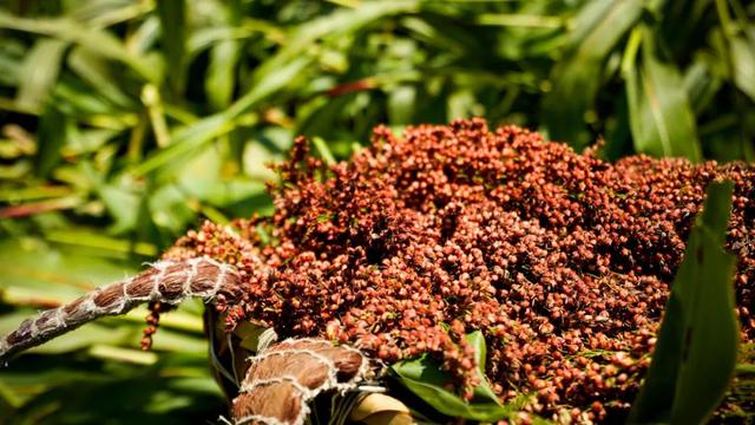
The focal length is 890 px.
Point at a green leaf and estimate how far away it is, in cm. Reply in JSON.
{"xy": [658, 103], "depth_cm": 103.4}
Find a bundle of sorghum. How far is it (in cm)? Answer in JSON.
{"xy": [484, 256], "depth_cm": 67.3}
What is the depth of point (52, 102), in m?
1.301
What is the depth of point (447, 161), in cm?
74.6
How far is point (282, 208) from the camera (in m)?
0.735
